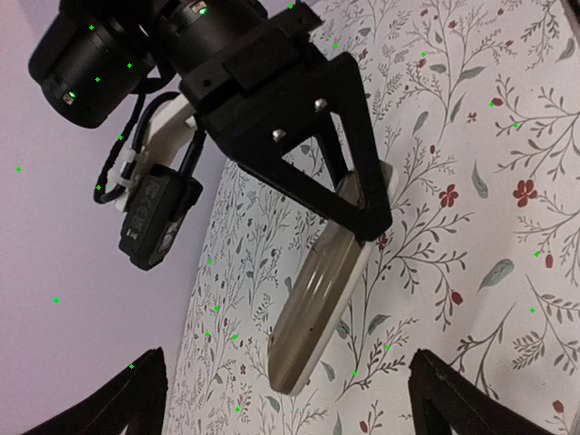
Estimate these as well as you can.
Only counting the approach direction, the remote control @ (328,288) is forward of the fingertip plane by 5 cm.
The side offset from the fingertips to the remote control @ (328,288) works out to 2 cm to the right.
